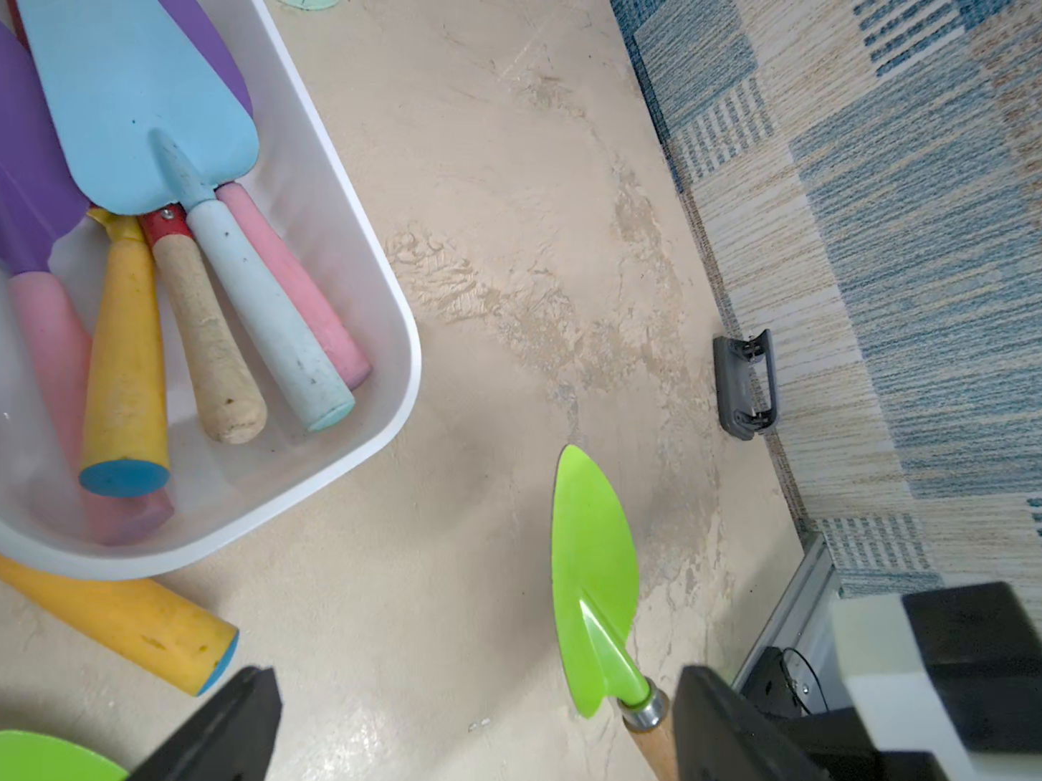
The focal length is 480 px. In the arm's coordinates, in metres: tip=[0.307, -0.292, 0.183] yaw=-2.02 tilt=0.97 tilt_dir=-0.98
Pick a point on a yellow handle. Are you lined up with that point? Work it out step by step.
Yellow handle: pixel (126, 463)
Spot straight below the gripper: (265, 633)
Gap right in the picture ≈ -0.064 m
Gap up in the picture ≈ 0.055 m
Picture right, in the arm's axes = (cos(yaw), sin(yaw)) = (cos(-2.02), sin(-2.02)) = (-0.434, -0.901)
Picture up, in the arm's axes = (-sin(yaw), cos(yaw)) = (0.901, -0.434)
Move = gap right * picture right + gap up * picture up = -0.064 * (-0.434, -0.901) + 0.055 * (0.901, -0.434) = (0.077, 0.034) m
Goal = tip + move = (0.307, -0.292) + (0.077, 0.034) = (0.384, -0.258) m
Length of the move = sqrt(0.077^2 + 0.034^2) = 0.084 m
Lined up (within 0.02 m)? 0.084 >= 0.02, so no
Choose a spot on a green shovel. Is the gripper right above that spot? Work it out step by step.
Green shovel: pixel (595, 565)
Spot straight below the gripper: (265, 633)
Gap right in the picture ≈ 0.112 m
Gap up in the picture ≈ 0.026 m
Picture right, in the arm's axes = (cos(yaw), sin(yaw)) = (cos(-2.02), sin(-2.02)) = (-0.434, -0.901)
Picture up, in the arm's axes = (-sin(yaw), cos(yaw)) = (0.901, -0.434)
Move = gap right * picture right + gap up * picture up = 0.112 * (-0.434, -0.901) + 0.026 * (0.901, -0.434) = (-0.025, -0.112) m
Goal = tip + move = (0.307, -0.292) + (-0.025, -0.112) = (0.282, -0.404) m
Length of the move = sqrt((-0.025)^2 + (-0.112)^2) = 0.115 m
Lined up (within 0.02 m)? 0.115 >= 0.02, so no
